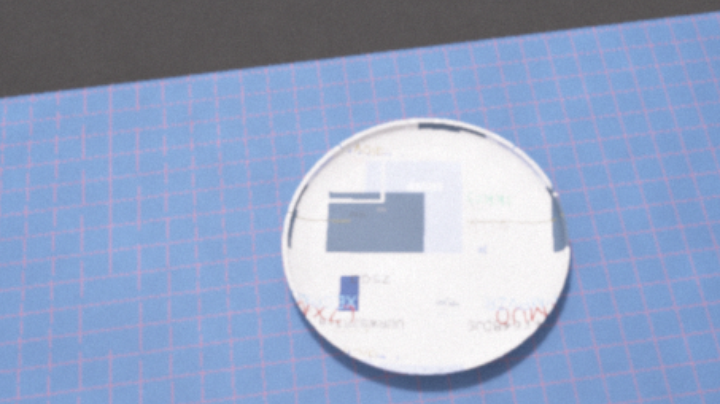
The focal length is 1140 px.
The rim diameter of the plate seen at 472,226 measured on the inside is 6 in.
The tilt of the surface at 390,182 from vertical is 90°.
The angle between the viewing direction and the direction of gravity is 30°.
